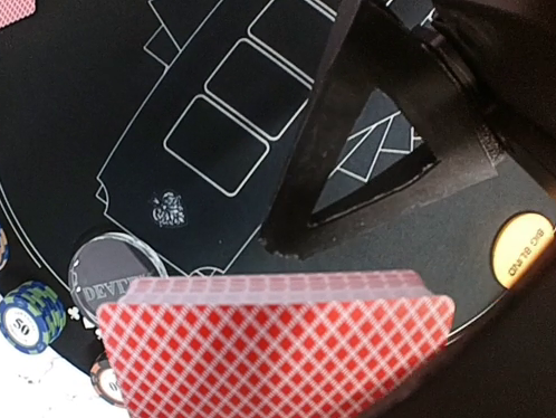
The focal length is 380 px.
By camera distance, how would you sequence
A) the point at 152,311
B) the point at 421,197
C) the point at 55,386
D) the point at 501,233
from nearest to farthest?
the point at 152,311
the point at 421,197
the point at 501,233
the point at 55,386

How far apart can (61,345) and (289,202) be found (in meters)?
0.201

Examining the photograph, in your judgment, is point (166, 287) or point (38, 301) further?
point (38, 301)

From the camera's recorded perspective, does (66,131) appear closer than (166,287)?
No

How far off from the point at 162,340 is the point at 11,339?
19.7 centimetres

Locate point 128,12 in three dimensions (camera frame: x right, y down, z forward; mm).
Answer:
(-77, -104, 170)

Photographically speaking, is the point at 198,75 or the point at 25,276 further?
the point at 25,276

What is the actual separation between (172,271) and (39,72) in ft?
0.452

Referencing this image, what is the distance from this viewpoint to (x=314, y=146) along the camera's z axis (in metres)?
0.096

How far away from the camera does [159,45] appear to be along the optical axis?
0.174m

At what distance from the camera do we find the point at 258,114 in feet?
0.599

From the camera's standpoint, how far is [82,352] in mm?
210

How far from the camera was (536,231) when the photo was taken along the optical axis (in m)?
0.192

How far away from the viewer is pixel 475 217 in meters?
0.194

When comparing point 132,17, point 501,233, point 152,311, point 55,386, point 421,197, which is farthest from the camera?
point 55,386

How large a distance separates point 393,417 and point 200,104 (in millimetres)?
171

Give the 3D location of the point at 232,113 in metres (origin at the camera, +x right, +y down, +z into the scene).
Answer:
(-0.022, -0.047, 0.182)

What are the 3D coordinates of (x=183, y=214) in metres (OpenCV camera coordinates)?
(-0.049, 0.002, 0.193)

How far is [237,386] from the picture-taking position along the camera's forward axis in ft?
0.206

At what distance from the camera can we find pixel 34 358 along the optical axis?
0.215 m

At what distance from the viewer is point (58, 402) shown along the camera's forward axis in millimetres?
223

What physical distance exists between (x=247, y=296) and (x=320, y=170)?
49 millimetres

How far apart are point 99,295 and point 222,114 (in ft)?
0.396
